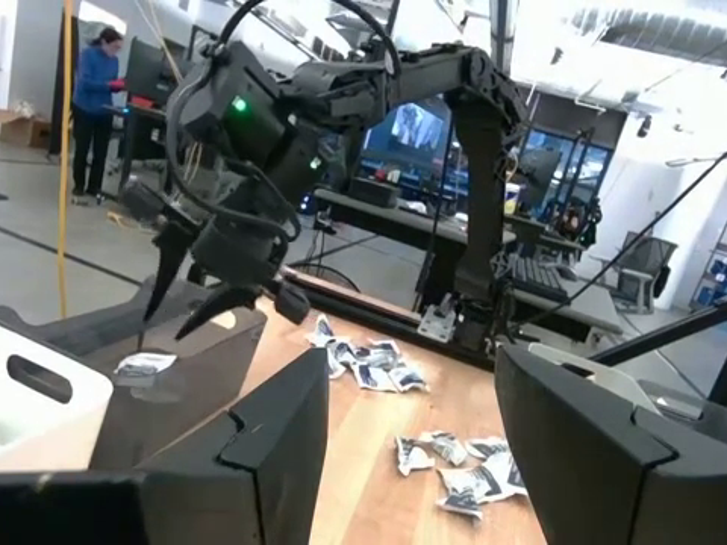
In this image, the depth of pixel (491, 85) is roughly 527 mm.
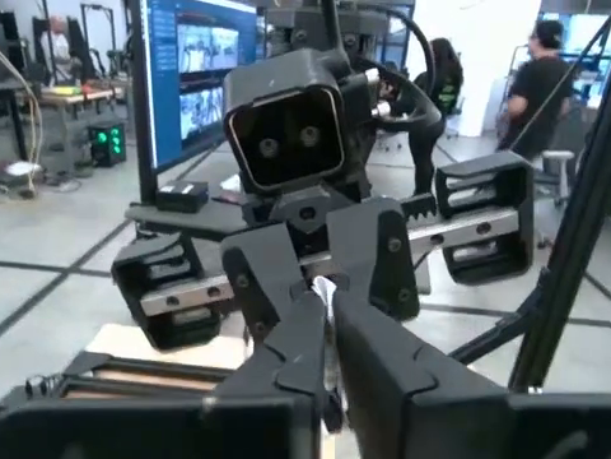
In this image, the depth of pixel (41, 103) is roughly 4038 mm.
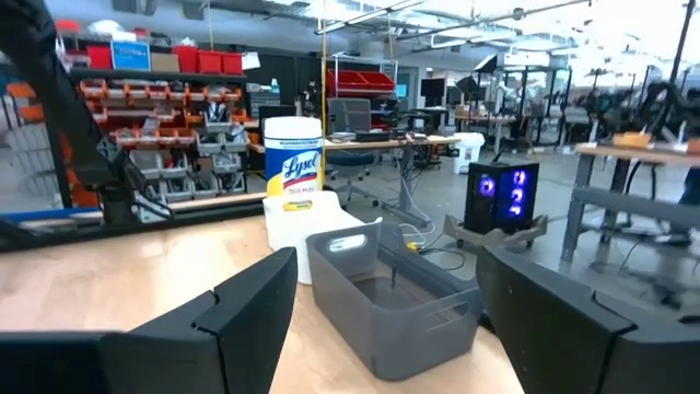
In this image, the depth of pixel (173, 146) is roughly 2146 mm.
